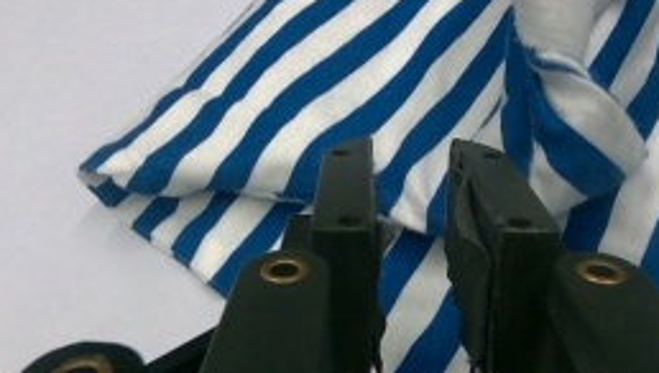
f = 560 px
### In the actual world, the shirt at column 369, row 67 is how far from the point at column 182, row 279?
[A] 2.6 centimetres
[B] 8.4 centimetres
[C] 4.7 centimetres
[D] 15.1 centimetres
B

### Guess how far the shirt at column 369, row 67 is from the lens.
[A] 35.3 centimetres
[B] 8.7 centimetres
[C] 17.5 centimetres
C

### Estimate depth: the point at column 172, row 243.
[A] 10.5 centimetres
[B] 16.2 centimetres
B

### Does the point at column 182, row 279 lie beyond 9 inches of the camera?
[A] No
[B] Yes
A

